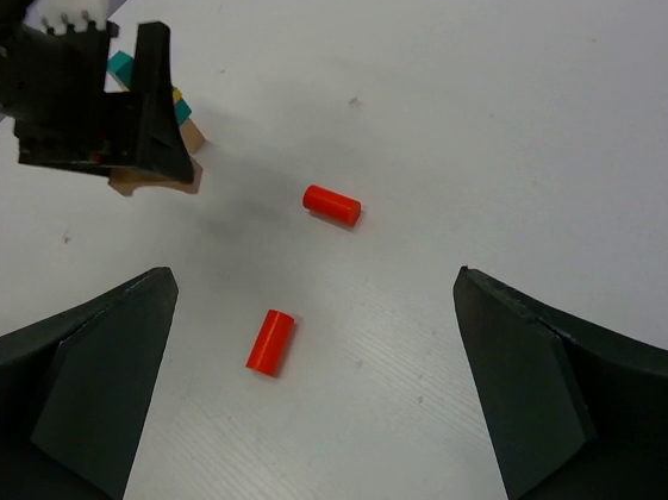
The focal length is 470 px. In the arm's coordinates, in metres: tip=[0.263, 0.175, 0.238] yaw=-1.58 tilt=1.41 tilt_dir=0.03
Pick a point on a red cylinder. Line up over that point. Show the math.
Red cylinder: pixel (319, 199)
Going straight down, the gripper lands at: (401, 403)
Gap right in the image: about -0.055 m
Gap up in the image: about 0.174 m
Image right, in the arm's axes = (cos(yaw), sin(yaw)) = (cos(-1.58), sin(-1.58)) = (-0.009, -1.000)
Image up, in the arm's axes = (-sin(yaw), cos(yaw)) = (1.000, -0.009)
Move = gap right * image right + gap up * image up = -0.055 * (-0.009, -1.000) + 0.174 * (1.000, -0.009) = (0.174, 0.053) m
Target = tip + move = (0.263, 0.175) + (0.174, 0.053) = (0.437, 0.228) m
Distance to move = sqrt(0.174^2 + 0.053^2) = 0.182 m
Already lined up (within 0.02 m)? 0.182 >= 0.02, so no
